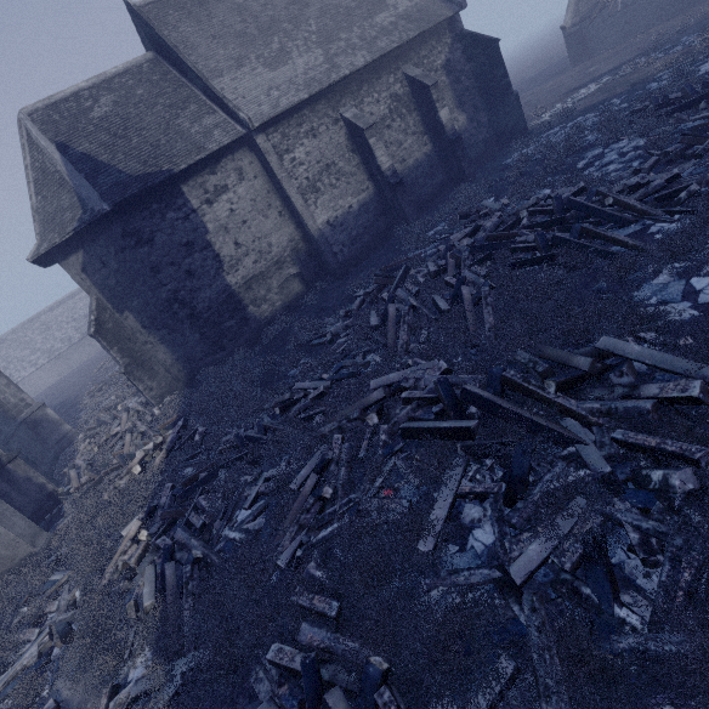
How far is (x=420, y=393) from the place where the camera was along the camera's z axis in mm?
6915

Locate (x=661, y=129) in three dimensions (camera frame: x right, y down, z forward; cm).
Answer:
(933, -686, 1202)

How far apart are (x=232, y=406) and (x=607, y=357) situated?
31.1ft

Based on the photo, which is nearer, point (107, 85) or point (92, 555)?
point (92, 555)

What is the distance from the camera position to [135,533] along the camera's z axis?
8399mm

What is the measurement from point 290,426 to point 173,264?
9617 mm

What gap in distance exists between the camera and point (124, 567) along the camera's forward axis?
791 cm

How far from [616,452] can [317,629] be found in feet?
13.3

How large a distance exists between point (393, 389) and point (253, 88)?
14.7 metres

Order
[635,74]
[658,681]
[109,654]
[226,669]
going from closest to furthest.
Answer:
[658,681] < [226,669] < [109,654] < [635,74]

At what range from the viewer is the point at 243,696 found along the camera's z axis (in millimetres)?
4806

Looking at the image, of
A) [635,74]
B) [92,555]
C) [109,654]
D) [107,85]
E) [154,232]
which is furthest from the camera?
[635,74]

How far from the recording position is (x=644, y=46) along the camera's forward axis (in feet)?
80.4

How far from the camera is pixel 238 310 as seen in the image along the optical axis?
1625 centimetres

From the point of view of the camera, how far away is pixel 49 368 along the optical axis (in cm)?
5412

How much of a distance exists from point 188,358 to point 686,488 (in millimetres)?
16328

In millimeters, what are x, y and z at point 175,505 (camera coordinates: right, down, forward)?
(-4113, 3464, 8827)

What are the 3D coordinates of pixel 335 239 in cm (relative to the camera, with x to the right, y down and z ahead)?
(-87, -518, 1753)

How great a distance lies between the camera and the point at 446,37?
1937cm

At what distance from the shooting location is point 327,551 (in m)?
5.87

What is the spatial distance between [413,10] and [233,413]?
2067 centimetres

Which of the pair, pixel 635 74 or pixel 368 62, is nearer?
pixel 368 62
